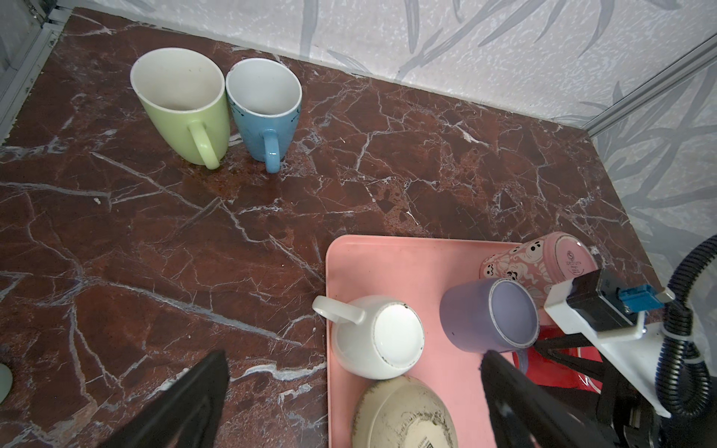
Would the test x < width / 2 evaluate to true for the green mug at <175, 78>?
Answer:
yes
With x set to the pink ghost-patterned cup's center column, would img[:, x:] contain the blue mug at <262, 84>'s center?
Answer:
no
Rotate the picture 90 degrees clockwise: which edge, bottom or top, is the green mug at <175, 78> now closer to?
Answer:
top
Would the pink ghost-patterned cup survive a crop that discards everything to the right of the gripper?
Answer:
no
